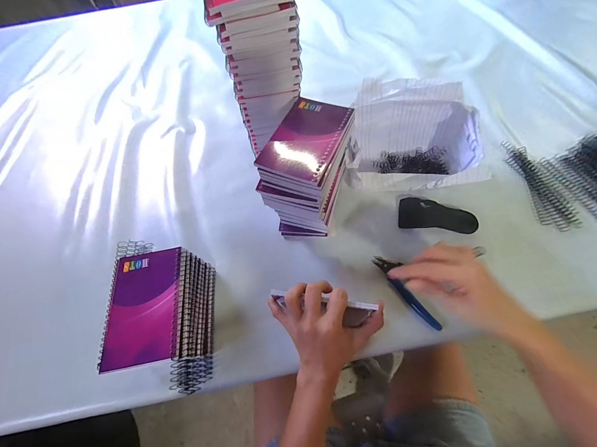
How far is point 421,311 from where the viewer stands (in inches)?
14.45

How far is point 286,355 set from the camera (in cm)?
36.2

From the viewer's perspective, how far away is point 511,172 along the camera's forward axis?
468mm

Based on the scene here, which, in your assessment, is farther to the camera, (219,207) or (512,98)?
(512,98)

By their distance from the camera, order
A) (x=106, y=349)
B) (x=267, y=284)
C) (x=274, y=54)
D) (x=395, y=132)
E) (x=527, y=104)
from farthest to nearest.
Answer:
(x=527, y=104) > (x=395, y=132) > (x=267, y=284) > (x=274, y=54) > (x=106, y=349)

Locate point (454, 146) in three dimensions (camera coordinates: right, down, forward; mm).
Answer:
(269, -133, 447)

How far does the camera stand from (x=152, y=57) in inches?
29.31

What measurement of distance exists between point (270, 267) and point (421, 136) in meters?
0.368

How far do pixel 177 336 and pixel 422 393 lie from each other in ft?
1.450

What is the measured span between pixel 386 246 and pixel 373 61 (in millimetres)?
544

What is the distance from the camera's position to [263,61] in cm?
33.6

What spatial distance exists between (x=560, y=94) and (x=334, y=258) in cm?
61.9

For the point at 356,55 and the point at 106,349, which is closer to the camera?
the point at 106,349

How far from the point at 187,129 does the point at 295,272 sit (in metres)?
0.418

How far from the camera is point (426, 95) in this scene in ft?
1.362

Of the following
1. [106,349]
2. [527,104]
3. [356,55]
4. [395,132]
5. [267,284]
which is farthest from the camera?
[356,55]

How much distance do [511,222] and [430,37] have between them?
0.577 meters

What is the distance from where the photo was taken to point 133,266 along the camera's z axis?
12.86 inches

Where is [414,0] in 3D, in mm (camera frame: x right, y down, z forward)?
(352, -678, 785)

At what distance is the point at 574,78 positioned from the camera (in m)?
0.569

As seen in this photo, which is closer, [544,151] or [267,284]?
[267,284]

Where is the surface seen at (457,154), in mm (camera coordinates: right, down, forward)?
(269, -117, 437)

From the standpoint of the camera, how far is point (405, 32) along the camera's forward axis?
732 mm
